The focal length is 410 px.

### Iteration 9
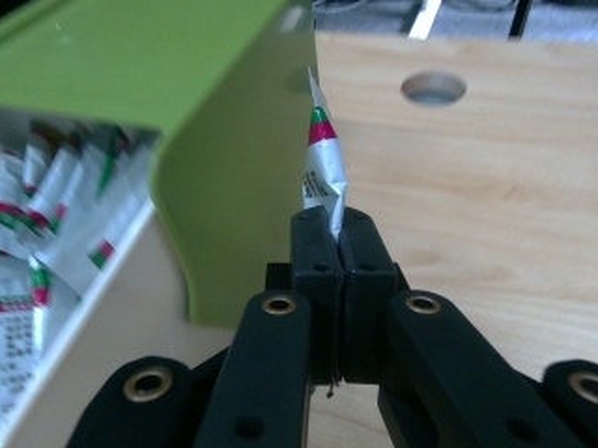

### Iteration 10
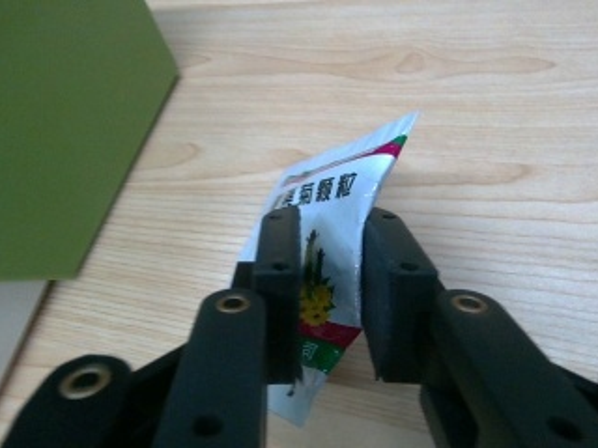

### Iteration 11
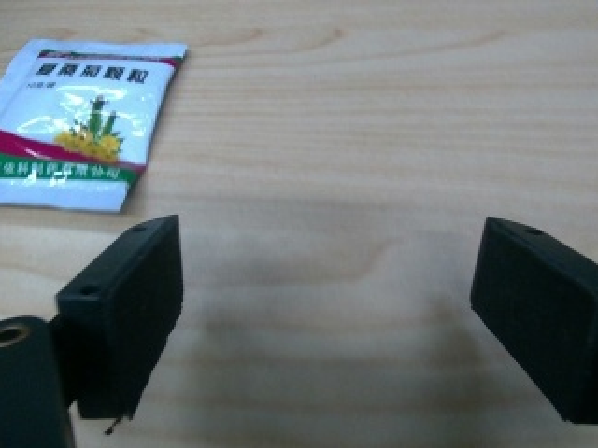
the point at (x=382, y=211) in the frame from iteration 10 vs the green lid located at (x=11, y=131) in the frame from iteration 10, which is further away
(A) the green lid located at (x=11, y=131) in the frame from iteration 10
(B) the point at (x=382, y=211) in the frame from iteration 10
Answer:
A
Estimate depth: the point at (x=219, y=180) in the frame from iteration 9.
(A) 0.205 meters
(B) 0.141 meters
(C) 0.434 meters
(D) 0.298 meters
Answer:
B
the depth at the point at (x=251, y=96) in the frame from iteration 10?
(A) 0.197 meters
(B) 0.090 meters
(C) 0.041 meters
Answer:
A
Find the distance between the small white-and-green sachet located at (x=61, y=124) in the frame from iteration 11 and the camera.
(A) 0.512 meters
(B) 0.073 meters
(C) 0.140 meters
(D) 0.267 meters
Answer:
C
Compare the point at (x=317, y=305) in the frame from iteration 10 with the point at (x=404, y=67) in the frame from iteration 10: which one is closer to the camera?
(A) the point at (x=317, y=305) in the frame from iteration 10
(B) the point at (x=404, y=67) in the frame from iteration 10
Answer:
A
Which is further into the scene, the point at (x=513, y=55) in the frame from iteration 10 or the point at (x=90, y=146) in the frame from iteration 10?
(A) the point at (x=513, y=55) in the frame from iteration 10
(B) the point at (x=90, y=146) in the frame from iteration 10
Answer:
A
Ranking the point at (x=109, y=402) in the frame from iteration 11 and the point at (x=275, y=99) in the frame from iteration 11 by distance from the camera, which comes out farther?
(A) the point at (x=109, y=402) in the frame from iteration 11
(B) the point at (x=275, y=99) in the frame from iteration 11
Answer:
B
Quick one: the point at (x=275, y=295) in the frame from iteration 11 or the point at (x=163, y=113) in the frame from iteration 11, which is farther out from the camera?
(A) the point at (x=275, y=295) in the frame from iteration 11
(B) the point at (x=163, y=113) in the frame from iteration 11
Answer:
B
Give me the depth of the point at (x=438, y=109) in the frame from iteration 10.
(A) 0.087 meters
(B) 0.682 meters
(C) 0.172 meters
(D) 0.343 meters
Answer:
C
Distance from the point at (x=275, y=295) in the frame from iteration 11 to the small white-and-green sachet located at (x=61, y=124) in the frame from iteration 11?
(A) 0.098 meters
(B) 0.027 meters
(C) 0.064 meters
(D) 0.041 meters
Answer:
A
